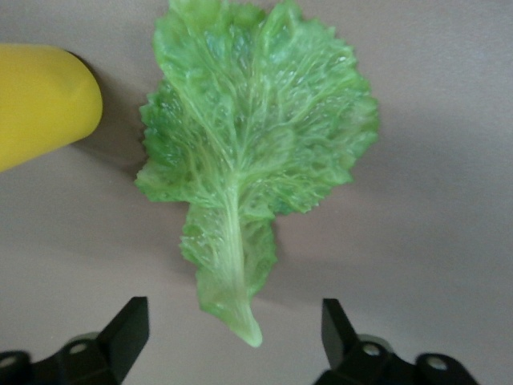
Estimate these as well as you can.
Determine whether the lettuce is within 240 millimetres of the end-effector fingertips. Return a boolean.
true

For the TCP to reach the yellow bottle, what translation is needed in the TCP frame in millimetres?
left: 74 millimetres, up: 103 millimetres, back: 26 millimetres

